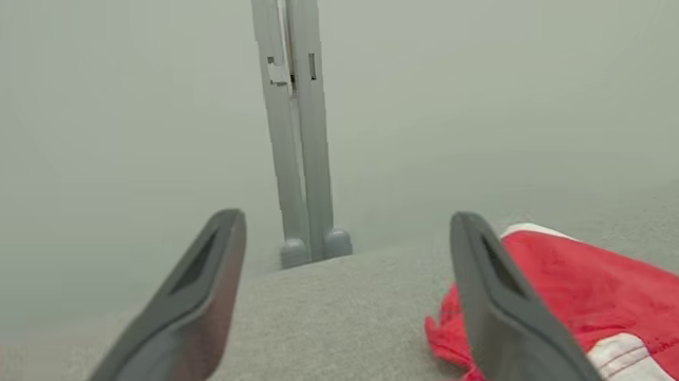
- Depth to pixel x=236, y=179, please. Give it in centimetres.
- 68.6 centimetres.
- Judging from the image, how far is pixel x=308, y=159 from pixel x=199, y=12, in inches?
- 9.2 inches.
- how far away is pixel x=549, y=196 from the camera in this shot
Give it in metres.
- 0.874 metres.
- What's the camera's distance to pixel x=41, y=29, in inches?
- 21.8 inches.
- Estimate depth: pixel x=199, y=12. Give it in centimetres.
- 60.1 centimetres.
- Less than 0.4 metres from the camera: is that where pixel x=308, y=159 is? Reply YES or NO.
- NO.
